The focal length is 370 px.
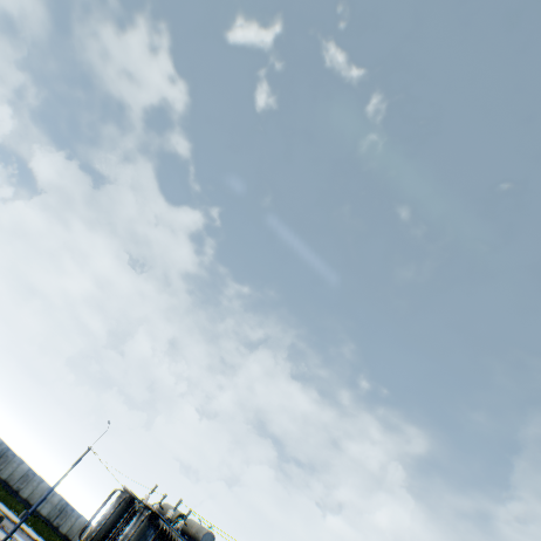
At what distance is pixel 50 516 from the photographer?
4457 centimetres

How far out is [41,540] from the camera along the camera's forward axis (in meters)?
34.3

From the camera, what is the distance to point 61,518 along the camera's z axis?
45.4 m

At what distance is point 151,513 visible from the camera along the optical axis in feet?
48.7

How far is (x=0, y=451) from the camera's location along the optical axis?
42.2 m

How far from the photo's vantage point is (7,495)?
3788 centimetres
